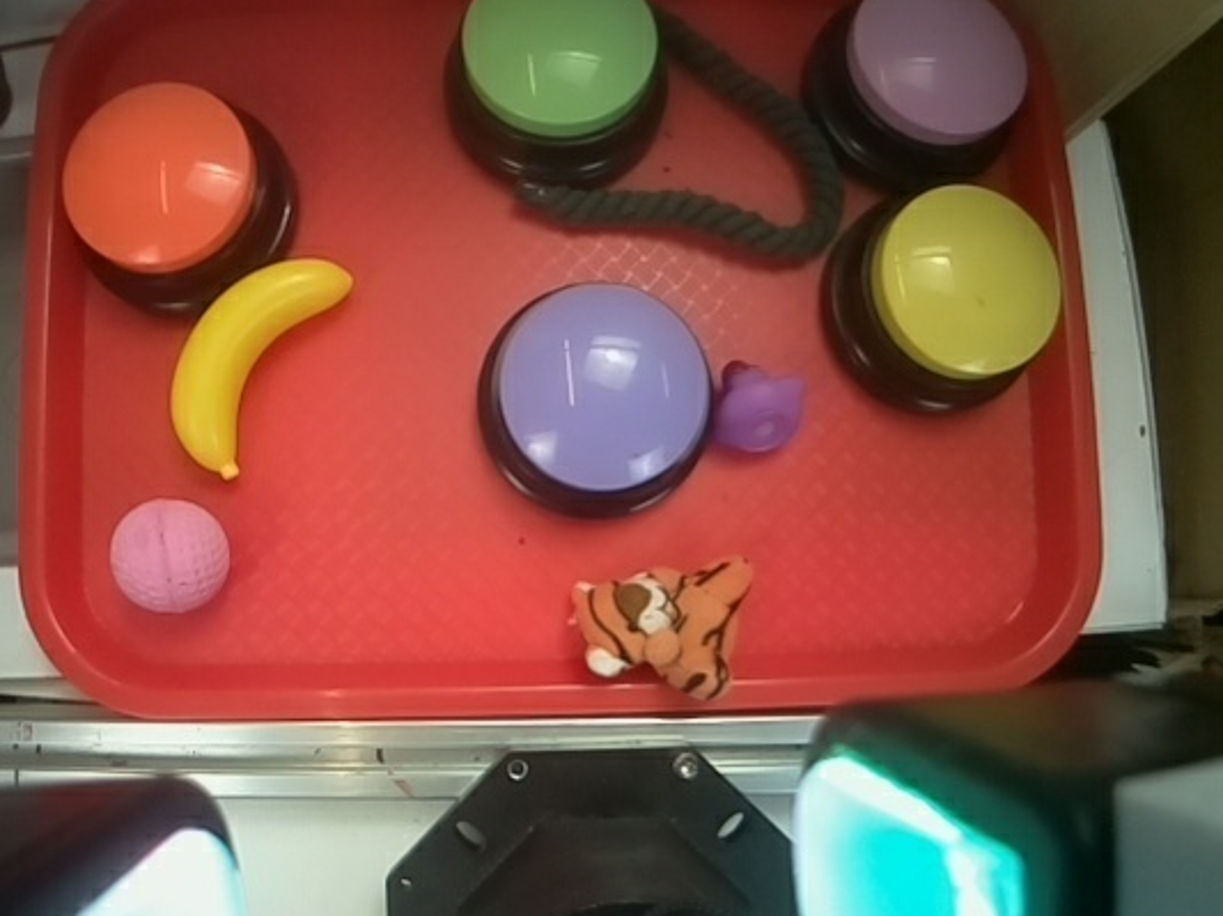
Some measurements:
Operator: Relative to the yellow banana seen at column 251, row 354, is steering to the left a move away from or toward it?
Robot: toward
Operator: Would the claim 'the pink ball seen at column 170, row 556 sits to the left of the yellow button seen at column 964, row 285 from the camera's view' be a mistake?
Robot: no
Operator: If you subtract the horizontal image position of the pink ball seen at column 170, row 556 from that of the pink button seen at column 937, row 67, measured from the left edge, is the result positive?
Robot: yes
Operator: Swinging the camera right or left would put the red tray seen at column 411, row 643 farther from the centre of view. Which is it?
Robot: right
